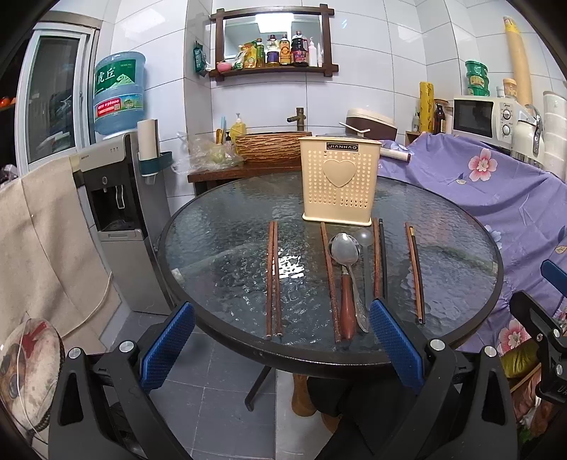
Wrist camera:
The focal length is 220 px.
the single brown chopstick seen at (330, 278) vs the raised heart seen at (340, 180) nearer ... The single brown chopstick.
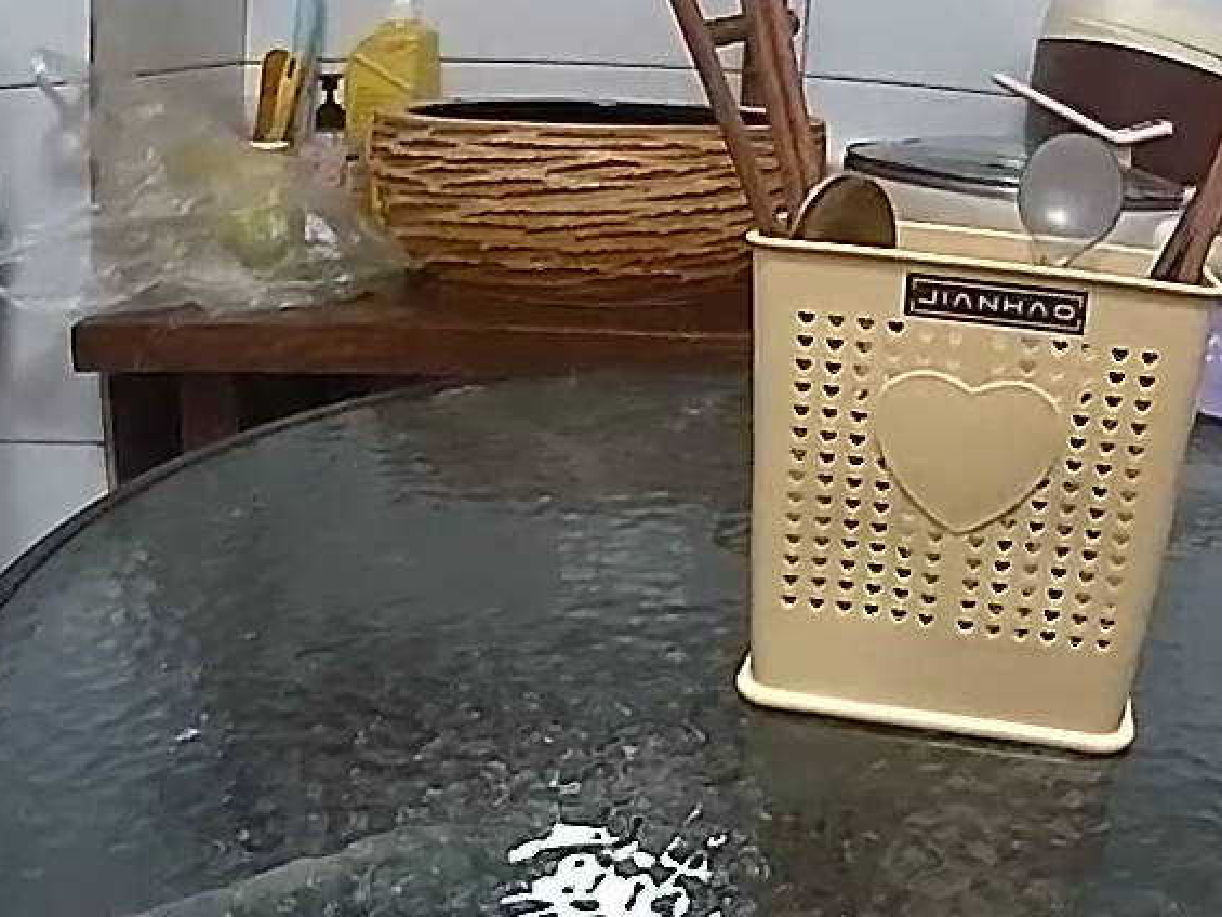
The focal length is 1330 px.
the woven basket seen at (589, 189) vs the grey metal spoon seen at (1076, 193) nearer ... The grey metal spoon.
